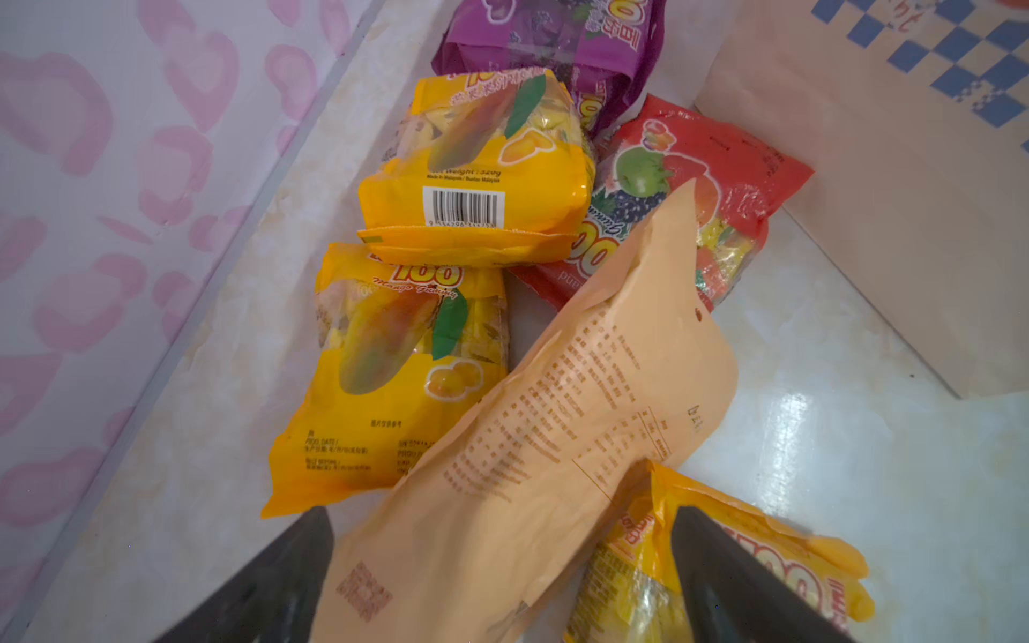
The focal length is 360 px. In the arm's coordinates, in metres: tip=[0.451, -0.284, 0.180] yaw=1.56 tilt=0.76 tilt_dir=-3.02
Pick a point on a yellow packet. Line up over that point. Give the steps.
Yellow packet: pixel (477, 195)
Spot straight below the gripper: (518, 486)
Error right in the image ≈ -0.020 m
Error up in the image ≈ 0.142 m
Image right, in the arm's axes = (cos(yaw), sin(yaw)) = (cos(1.56), sin(1.56)) = (0.011, 1.000)
Image up, in the arm's axes = (-sin(yaw), cos(yaw)) = (-1.000, 0.011)
Move = error right × image right + error up × image up = -0.020 × (0.011, 1.000) + 0.142 × (-1.000, 0.011) = (-0.142, -0.018) m
Goal = tip + move = (0.451, -0.284) + (-0.142, -0.018) = (0.309, -0.302) m
Distance to move = √((-0.142)² + (-0.018)²) = 0.143 m
Already lined up (within 0.02 m)? 0.143 ≥ 0.02, so no
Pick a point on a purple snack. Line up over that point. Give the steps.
Purple snack: pixel (598, 41)
Spot straight below the gripper: (518, 486)
Error right in the image ≈ 0.061 m
Error up in the image ≈ 0.270 m
Image right, in the arm's axes = (cos(yaw), sin(yaw)) = (cos(1.56), sin(1.56)) = (0.011, 1.000)
Image up, in the arm's axes = (-sin(yaw), cos(yaw)) = (-1.000, 0.011)
Move = error right × image right + error up × image up = 0.061 × (0.011, 1.000) + 0.270 × (-1.000, 0.011) = (-0.269, 0.064) m
Goal = tip + move = (0.451, -0.284) + (-0.269, 0.064) = (0.182, -0.220) m
Distance to move = √((-0.269)² + 0.064²) = 0.277 m
Already lined up (within 0.02 m)? 0.277 ≥ 0.02, so no
